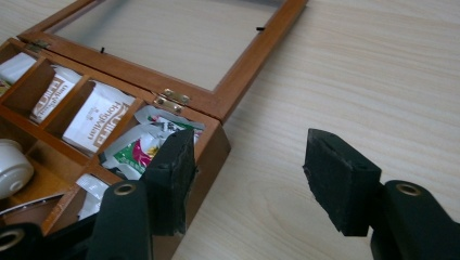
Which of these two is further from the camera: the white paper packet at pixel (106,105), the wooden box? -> It's the wooden box.
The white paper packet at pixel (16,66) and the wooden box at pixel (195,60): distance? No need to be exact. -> approx 18 centimeters
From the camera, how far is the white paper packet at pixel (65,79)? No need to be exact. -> The camera is 23 centimeters from the white paper packet at pixel (65,79).
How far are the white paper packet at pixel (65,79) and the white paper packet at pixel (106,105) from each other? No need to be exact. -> Straight line: 7 centimeters.
